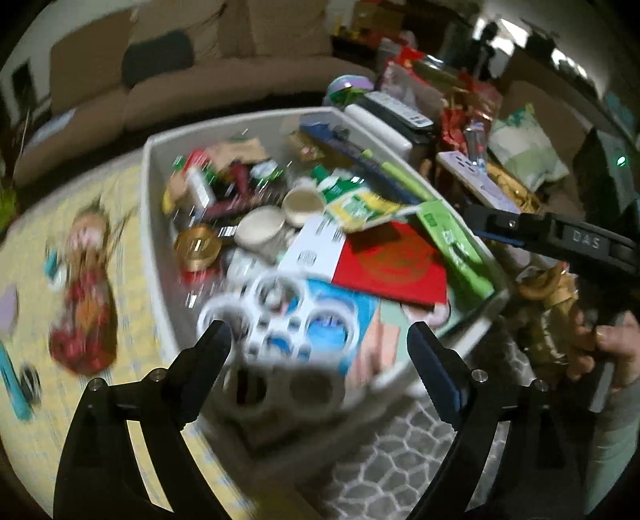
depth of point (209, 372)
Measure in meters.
0.086 m
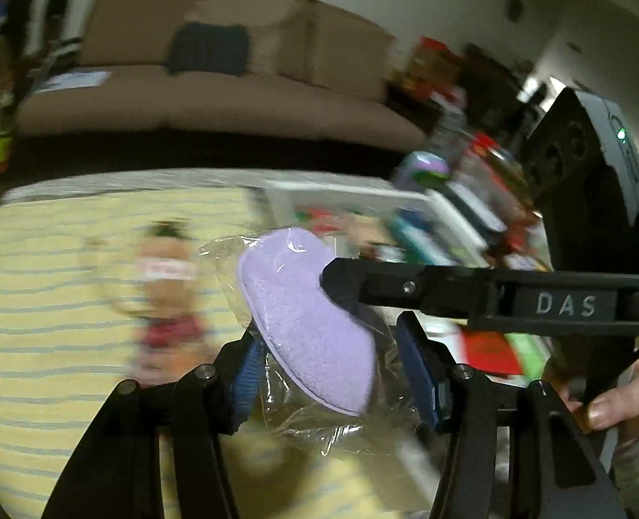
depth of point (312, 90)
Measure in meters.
1.169 m
